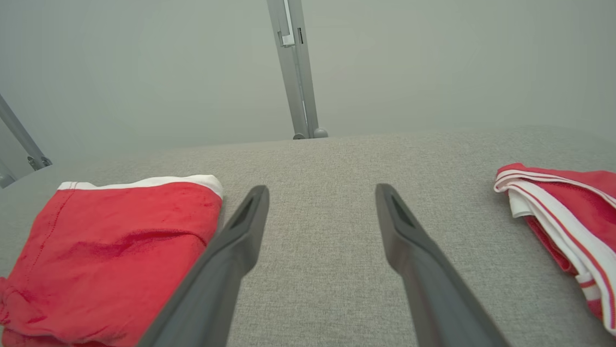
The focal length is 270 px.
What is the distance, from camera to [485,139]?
345 mm

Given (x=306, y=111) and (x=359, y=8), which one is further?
(x=306, y=111)

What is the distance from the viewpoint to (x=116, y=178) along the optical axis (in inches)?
15.82

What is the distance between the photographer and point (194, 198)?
0.859 ft

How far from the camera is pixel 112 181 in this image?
39.5cm

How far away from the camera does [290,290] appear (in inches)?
8.13

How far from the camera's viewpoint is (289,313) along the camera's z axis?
19.3 cm

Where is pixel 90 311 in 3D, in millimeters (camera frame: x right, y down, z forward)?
(-148, 94, 180)

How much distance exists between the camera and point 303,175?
1.079 feet

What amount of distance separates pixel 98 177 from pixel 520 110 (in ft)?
2.840

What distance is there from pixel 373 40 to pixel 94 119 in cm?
81.4

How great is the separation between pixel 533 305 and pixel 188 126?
2.596 feet

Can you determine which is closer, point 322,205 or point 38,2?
point 322,205

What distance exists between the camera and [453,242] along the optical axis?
22.2 centimetres

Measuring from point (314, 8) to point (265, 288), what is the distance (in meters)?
0.580

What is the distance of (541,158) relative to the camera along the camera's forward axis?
11.74 inches

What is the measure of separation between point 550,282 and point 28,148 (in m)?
1.311

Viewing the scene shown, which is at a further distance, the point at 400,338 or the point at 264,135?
the point at 264,135

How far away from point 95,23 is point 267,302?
0.808 m

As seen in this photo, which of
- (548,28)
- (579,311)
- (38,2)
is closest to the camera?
(579,311)

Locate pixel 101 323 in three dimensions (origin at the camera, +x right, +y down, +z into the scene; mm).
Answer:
(-134, 97, 172)

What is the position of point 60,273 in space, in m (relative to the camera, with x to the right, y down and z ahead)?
(-0.195, 0.079, 0.208)

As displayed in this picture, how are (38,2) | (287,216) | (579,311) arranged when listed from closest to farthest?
1. (579,311)
2. (287,216)
3. (38,2)
